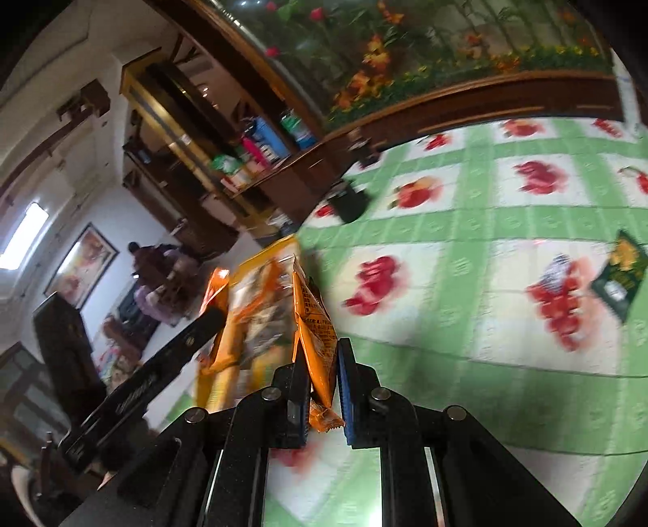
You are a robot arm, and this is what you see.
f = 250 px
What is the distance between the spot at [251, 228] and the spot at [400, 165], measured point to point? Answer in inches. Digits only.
85.4
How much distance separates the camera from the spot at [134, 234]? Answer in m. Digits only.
3.797
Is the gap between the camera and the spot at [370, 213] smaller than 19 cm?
no
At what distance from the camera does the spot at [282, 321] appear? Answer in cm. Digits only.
30.3
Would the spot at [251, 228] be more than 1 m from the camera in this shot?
yes
